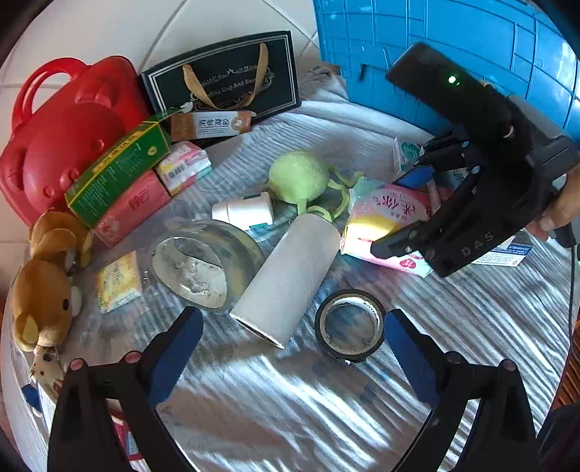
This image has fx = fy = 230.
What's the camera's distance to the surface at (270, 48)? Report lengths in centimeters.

30.6

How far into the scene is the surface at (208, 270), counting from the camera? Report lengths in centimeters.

20.9

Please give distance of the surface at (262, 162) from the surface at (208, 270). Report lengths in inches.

6.9

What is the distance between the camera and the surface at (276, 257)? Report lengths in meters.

0.166

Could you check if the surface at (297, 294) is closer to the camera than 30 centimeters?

Yes.

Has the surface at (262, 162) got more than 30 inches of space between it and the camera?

No.

